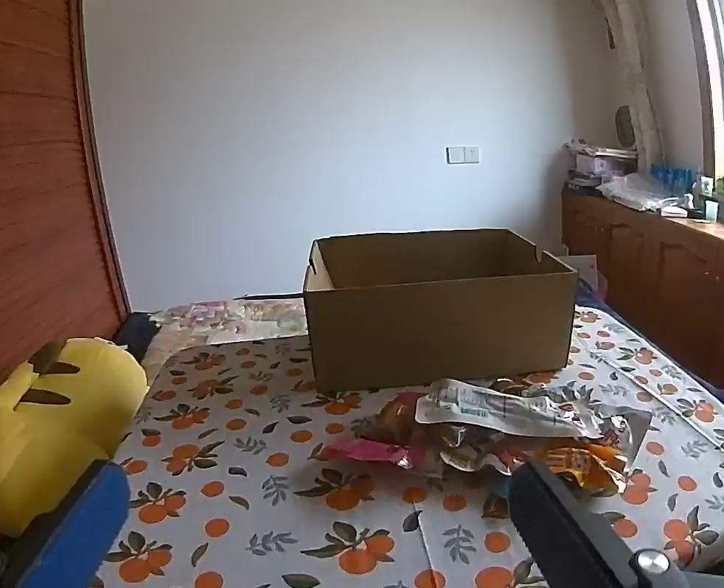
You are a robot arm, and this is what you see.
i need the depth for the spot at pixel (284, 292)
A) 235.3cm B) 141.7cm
A
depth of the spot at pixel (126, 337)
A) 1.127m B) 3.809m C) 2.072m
A
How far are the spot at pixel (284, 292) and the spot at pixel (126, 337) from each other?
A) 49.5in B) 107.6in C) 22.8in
A
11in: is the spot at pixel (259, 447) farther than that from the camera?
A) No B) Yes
B
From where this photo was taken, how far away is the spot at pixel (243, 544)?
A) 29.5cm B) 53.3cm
A
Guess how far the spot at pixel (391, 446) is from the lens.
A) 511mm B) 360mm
B
